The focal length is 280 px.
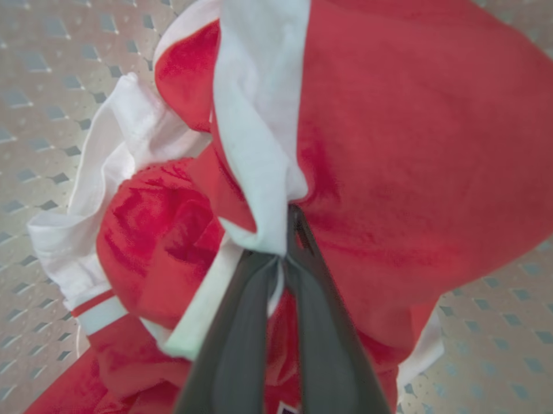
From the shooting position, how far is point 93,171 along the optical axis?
118 mm

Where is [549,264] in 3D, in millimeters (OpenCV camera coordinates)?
(121, 26, 122)

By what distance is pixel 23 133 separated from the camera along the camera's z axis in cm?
8.6

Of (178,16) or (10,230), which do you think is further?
(178,16)

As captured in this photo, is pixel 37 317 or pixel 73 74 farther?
pixel 37 317

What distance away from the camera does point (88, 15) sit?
8.5 centimetres

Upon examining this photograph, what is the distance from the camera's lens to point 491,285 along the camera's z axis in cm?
14.5

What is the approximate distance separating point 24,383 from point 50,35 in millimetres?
142

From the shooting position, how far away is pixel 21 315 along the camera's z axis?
4.42 inches

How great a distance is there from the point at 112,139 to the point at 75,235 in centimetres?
4.3

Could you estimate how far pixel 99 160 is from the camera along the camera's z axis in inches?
4.67

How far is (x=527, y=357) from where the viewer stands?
12.1 cm

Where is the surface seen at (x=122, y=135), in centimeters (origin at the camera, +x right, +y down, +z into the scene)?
(-6.6, -3.1, 12.0)

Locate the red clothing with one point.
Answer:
[423, 144]

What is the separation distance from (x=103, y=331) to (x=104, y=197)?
60 millimetres

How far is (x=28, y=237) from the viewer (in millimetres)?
104
